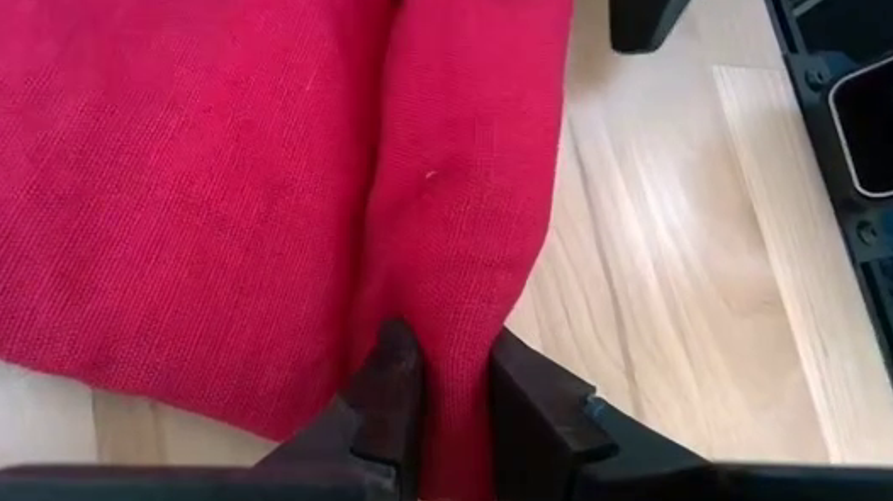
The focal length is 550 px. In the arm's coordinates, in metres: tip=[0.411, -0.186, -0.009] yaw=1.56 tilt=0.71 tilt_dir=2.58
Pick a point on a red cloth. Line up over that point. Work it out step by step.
Red cloth: at (204, 151)
Spot straight below the gripper: (432, 363)
Gap right in the picture ≈ -0.049 m
Gap up in the picture ≈ 0.037 m
Picture right, in the arm's axes = (cos(yaw), sin(yaw)) = (cos(1.56), sin(1.56)) = (0.011, 1.000)
Picture up, in the arm's axes = (-sin(yaw), cos(yaw)) = (-1.000, 0.011)
Move = gap right · picture right + gap up · picture up = -0.049 · (0.011, 1.000) + 0.037 · (-1.000, 0.011) = (-0.038, -0.049) m
New position = tip + move = (0.411, -0.186) + (-0.038, -0.049) = (0.373, -0.235) m
Length of the move = √((-0.038)² + (-0.049)²) = 0.062 m
Lined up before moving (within 0.02 m)? 0.062 ≥ 0.02, so no
